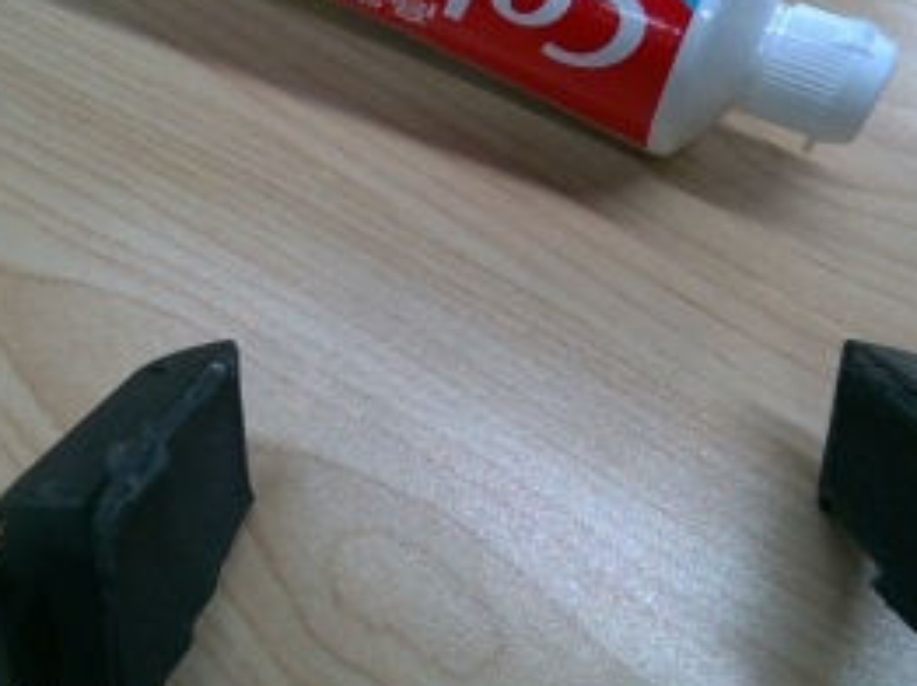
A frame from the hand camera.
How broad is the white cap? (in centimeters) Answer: Something like 1.8 cm.
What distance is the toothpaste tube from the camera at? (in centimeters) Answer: The toothpaste tube sits about 10.6 cm away.
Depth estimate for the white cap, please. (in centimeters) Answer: Looks like 10.9 cm.
